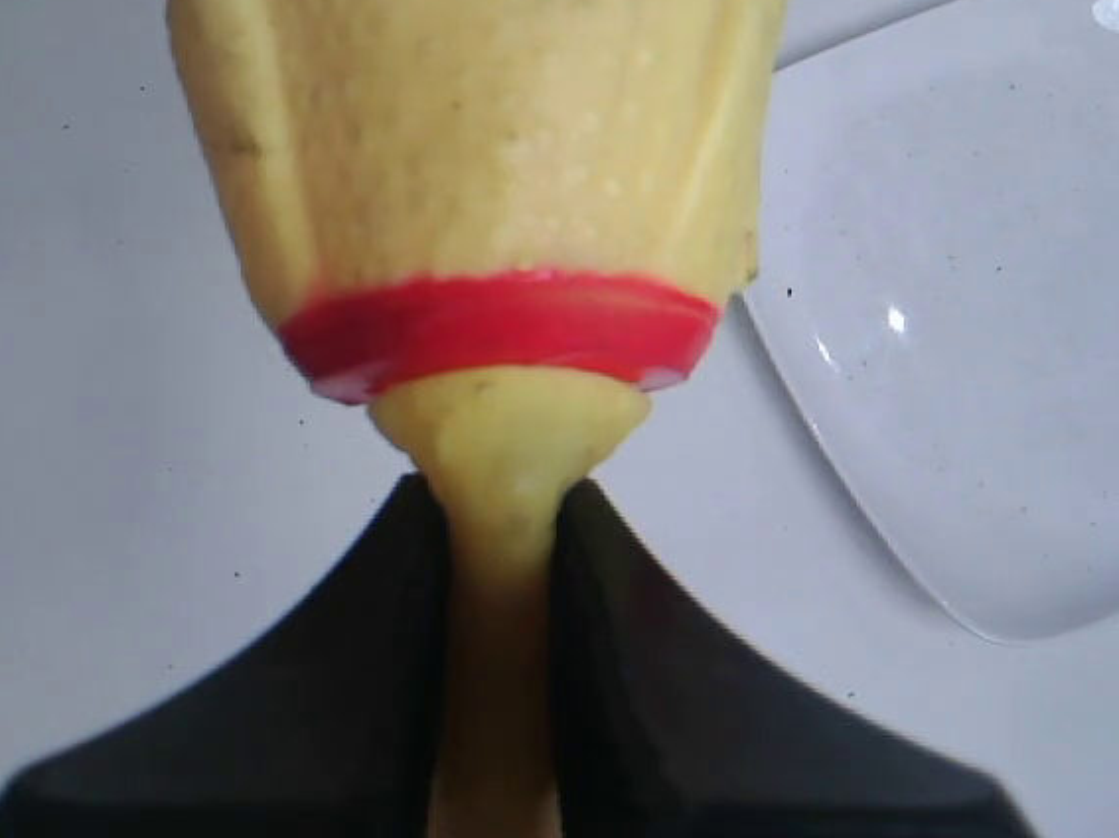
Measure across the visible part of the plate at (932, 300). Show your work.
Real span ≈ 24.0 cm
Edges: (932, 10), (932, 594)
Span in the image = 594 - 10 = 584 px
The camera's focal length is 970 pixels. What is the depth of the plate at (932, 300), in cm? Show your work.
Depth = focal length * real span / span in the image = 970 * 24.0 / 584 = 39.9 cm
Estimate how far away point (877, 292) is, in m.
0.381
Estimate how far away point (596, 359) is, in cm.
10.3
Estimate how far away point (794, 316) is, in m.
0.375
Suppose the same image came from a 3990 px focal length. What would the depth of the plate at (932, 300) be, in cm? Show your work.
Depth = focal length * real span / span in the image = 3990 * 24.0 / 584 = 164.0 cm
